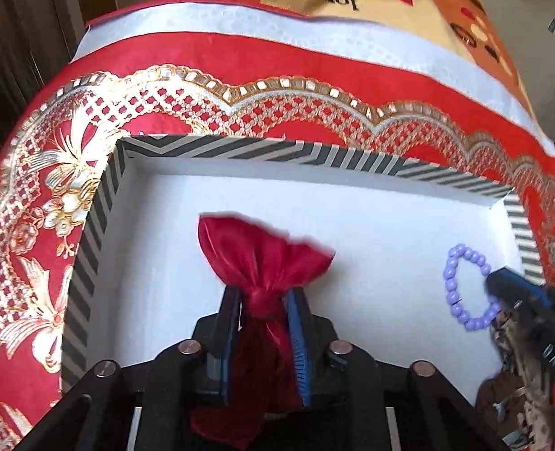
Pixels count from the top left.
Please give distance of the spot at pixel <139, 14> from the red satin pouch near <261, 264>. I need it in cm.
approximately 24.5 cm
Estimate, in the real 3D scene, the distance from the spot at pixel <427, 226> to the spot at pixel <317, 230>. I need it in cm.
approximately 9.2 cm
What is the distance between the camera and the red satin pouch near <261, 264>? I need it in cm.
approximately 12.5 cm
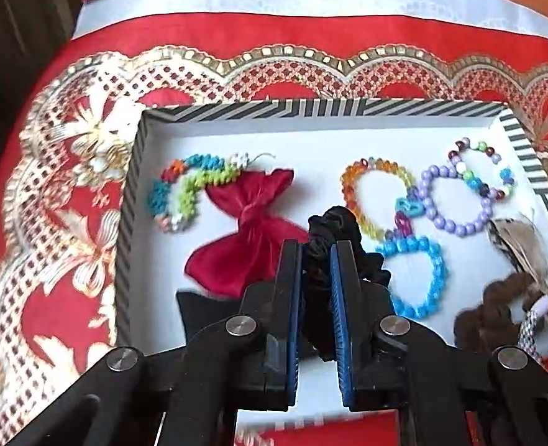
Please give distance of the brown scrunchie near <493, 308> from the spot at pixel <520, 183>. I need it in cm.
approximately 13.3 cm
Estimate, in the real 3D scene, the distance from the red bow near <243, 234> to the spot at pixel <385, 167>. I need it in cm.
approximately 13.0 cm
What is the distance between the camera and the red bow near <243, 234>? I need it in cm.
approximately 24.8 cm
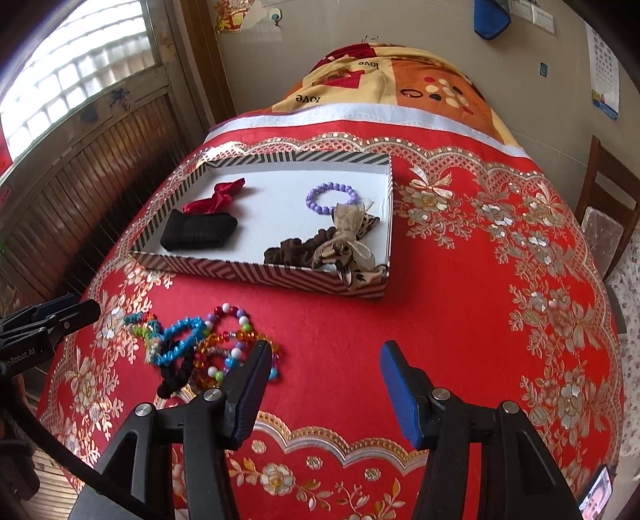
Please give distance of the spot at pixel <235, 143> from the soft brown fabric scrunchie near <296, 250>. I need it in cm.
approximately 34.4 cm
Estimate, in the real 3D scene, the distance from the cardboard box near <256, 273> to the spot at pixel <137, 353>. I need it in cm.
approximately 17.1 cm
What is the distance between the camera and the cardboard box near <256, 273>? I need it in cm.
approximately 22.5 cm
